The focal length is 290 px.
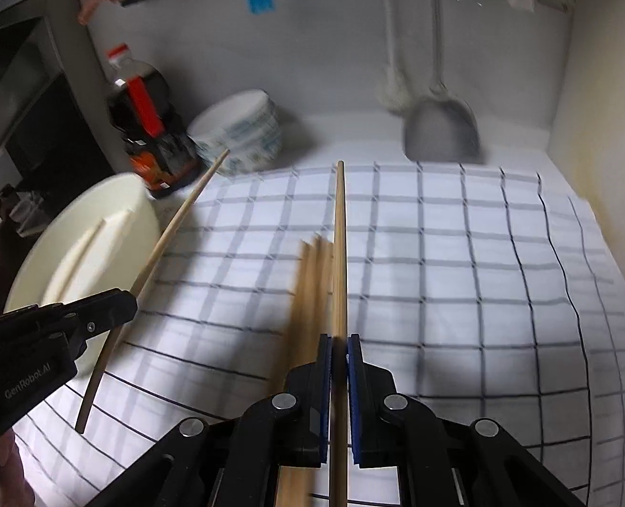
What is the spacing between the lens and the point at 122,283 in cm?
23.9

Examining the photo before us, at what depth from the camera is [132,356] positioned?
0.241 meters

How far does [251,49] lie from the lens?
341 millimetres

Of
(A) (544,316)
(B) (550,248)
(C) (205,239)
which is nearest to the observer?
(A) (544,316)

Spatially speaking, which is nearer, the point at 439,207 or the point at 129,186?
the point at 439,207

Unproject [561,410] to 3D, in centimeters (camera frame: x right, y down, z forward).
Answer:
(17.8, 11.0, 13.0)

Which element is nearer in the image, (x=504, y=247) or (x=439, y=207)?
(x=504, y=247)

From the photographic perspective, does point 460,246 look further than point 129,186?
No

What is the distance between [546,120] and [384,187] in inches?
12.04

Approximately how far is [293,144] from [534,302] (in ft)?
1.281

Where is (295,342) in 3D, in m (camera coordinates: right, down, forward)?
(-0.014, 0.069, 0.219)

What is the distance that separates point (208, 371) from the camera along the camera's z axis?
0.719ft

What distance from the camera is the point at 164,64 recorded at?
14.22 inches

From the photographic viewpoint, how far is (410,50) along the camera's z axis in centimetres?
29.9

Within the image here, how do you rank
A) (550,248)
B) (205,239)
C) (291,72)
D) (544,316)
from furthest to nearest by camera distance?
(291,72)
(205,239)
(550,248)
(544,316)

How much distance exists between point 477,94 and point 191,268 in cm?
43.8

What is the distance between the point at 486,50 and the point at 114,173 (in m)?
0.628

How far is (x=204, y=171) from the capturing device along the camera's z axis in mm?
456

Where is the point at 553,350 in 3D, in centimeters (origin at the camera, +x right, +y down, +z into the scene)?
(18.6, 7.2, 16.1)

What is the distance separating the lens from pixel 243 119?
12.45 inches

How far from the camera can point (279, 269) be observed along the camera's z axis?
10.88 inches

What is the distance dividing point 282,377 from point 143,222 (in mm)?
214
